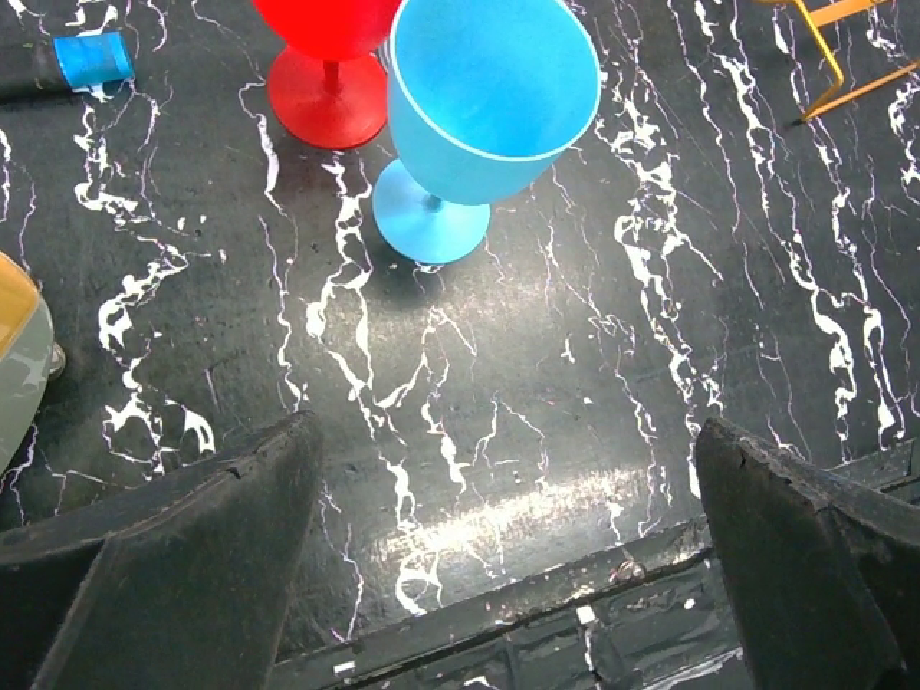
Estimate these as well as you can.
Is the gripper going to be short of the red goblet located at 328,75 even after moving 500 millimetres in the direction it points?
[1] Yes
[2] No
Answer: [2] No
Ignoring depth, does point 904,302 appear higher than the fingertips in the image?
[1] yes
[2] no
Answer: [1] yes
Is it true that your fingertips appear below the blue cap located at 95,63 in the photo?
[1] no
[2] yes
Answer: [2] yes
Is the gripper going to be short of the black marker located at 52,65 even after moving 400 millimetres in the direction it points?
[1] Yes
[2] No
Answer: [2] No
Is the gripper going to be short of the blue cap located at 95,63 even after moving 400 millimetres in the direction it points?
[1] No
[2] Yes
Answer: [1] No
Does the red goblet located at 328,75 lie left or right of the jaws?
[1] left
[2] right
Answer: [1] left
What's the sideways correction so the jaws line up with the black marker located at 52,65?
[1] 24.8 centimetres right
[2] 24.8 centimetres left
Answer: [2] 24.8 centimetres left
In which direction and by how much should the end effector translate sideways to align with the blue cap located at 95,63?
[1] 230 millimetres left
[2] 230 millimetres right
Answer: [1] 230 millimetres left
